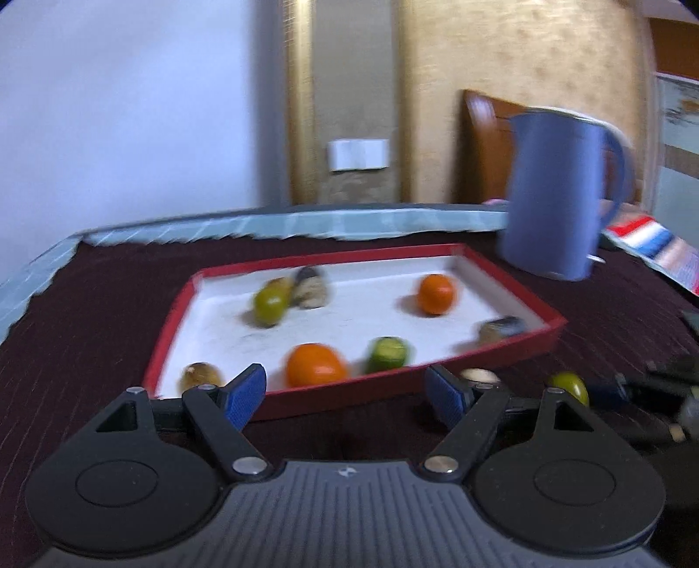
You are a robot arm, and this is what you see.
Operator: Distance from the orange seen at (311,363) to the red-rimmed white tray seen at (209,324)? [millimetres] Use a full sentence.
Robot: From the red-rimmed white tray seen at (209,324) to the orange seen at (311,363) it is 145mm.
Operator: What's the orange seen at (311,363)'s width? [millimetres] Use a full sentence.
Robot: The width of the orange seen at (311,363) is 37mm.
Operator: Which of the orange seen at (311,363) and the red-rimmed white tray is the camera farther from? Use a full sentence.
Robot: Checking the orange seen at (311,363) against the red-rimmed white tray, the farther from the camera turns out to be the red-rimmed white tray.
